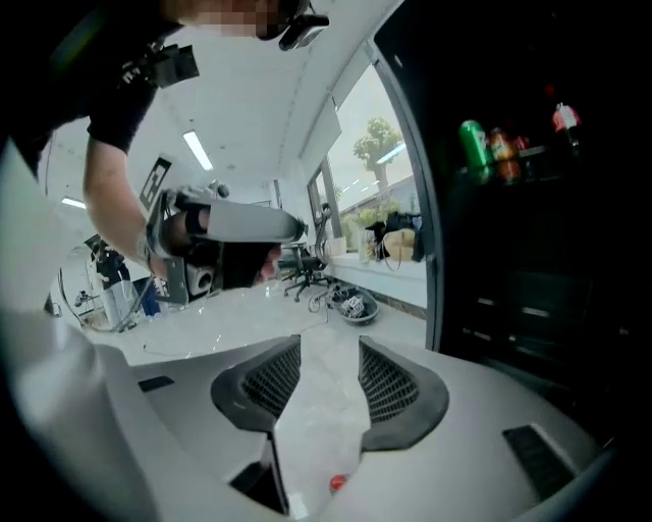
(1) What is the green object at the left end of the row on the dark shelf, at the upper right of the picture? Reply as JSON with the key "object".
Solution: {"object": "green drink can"}
(2) Guess how far the floor near (x=307, y=346) is from the lens. In cm, please.
Solution: It's 93.8 cm away.
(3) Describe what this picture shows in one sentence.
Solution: A wide-angle view past a gripper's two dark-padded jaws shows a person's arm with a device strapped to it in a bright white room, with a dark shelf of drinks on the right.
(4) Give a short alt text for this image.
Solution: Gripper camera view beside a drinks shelf
